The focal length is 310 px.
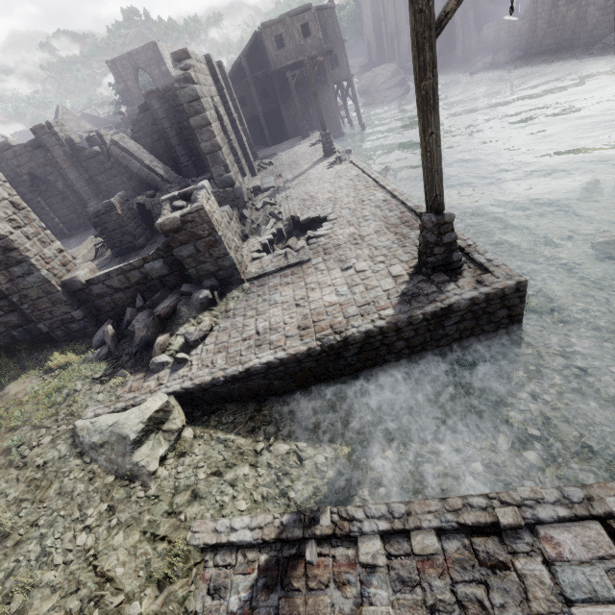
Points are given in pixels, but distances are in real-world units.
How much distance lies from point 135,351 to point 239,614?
5634mm

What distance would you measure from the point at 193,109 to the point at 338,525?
47.9 feet

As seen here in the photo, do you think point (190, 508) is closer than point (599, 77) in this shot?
Yes

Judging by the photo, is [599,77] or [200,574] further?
[599,77]

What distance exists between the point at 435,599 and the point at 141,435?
15.6ft

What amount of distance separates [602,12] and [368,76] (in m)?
30.2

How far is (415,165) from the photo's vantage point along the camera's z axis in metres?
18.2

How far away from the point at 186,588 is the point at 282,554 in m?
1.33

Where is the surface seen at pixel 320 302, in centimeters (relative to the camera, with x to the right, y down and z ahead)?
(30, -12, 712)

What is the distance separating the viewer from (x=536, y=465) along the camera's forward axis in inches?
187

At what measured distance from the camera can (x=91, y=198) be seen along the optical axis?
1994cm

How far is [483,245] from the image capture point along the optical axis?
9.91m

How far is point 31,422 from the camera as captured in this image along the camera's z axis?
6520 millimetres

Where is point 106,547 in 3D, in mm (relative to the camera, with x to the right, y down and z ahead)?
(-2826, 3365, 4316)

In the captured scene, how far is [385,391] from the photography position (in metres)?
6.26

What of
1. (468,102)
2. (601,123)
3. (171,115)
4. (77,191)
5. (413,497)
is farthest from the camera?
(468,102)

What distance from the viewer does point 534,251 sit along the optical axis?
29.7 feet

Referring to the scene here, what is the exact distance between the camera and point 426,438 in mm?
5367

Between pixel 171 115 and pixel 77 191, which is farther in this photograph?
pixel 171 115

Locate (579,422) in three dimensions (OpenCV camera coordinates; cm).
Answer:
(453, 191, 512)

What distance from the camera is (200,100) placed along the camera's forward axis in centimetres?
1238

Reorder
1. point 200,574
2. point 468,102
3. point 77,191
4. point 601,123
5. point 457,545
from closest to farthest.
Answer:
1. point 457,545
2. point 200,574
3. point 601,123
4. point 77,191
5. point 468,102

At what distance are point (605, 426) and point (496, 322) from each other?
2.24 meters
